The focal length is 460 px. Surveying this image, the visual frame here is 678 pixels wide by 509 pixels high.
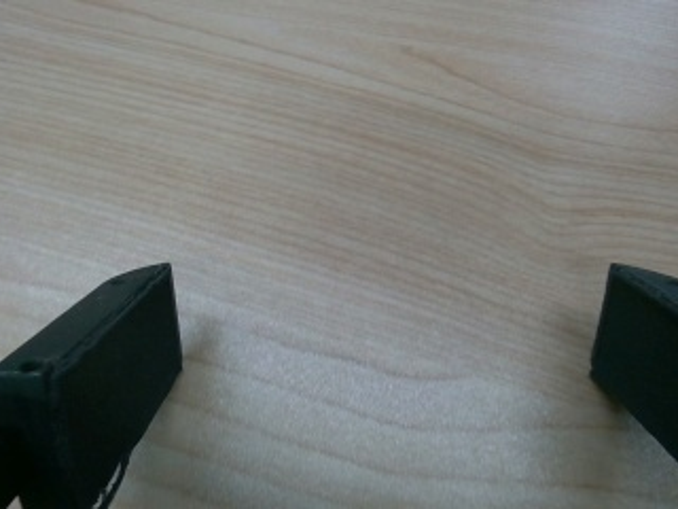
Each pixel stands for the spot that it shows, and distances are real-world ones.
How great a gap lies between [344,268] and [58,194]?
0.253 ft

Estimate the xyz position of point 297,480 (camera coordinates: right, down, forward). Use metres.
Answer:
(-0.008, 0.043, 0.088)

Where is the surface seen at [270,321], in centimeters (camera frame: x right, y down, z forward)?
(-1.5, 1.5, 10.3)

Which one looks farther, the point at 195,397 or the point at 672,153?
the point at 672,153

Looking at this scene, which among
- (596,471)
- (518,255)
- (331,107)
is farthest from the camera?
(331,107)

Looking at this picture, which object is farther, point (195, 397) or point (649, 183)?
point (649, 183)

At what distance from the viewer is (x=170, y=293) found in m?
0.081

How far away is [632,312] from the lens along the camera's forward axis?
0.245 feet

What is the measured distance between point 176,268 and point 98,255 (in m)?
0.020

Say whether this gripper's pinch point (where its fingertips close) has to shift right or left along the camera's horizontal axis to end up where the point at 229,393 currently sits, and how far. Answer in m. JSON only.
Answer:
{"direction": "left", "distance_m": 0.033}

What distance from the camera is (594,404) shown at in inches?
3.70

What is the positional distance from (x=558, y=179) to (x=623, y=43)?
6.2cm

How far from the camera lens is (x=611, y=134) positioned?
12.7cm

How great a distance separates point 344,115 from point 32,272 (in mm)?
88

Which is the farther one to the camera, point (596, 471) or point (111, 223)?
point (111, 223)

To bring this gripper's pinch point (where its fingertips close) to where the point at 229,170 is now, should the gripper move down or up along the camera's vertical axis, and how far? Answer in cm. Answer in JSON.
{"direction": "up", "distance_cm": 2.9}

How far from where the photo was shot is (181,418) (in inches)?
3.69

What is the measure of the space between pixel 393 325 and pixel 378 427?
2.2 cm

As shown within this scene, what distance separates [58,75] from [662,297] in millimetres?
164

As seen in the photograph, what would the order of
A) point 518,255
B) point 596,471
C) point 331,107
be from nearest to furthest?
point 596,471
point 518,255
point 331,107

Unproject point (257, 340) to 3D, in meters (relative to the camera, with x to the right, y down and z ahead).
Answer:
(-0.018, 0.019, 0.101)

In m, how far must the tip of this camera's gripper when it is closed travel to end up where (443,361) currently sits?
0.025

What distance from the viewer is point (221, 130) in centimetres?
12.9

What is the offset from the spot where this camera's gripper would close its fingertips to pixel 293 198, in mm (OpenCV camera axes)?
(-22, -21, 6)

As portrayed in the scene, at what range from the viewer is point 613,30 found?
0.481 ft

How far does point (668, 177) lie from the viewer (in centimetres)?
12.0

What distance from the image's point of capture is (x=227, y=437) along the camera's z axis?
0.092m
